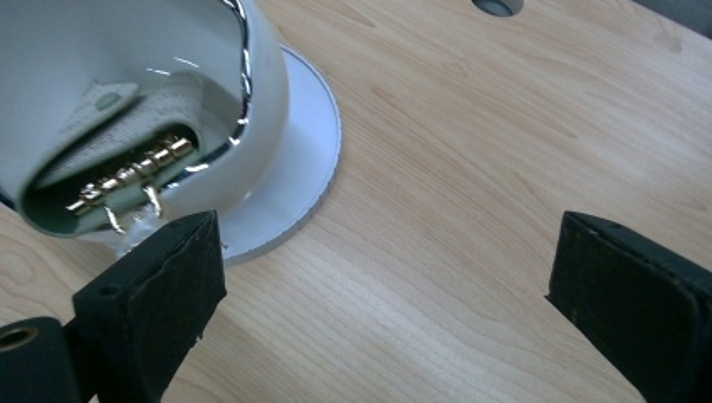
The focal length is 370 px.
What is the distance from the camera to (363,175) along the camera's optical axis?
237 mm

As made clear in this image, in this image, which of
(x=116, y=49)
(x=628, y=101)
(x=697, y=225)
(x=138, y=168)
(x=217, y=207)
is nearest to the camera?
(x=138, y=168)

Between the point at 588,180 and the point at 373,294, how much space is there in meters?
0.172

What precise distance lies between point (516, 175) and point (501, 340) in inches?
4.29

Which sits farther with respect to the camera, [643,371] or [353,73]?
[353,73]

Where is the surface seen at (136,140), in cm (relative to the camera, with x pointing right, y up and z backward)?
(-7.6, 2.1, -12.7)

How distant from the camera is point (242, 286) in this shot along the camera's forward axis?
0.663 feet

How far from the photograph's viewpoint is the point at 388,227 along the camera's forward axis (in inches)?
8.83

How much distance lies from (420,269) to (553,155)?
0.434 feet

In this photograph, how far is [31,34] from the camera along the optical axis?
16.9cm

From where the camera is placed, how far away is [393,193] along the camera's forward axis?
0.766ft

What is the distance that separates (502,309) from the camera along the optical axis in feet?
0.690

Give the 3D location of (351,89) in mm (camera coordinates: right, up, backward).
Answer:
(-3, 81, -265)

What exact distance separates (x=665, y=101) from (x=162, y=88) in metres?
0.360

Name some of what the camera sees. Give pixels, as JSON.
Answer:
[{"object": "white dish", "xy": [286, 158]}]

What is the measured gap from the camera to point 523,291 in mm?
216

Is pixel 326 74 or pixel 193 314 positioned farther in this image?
pixel 326 74

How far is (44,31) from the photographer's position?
172 millimetres
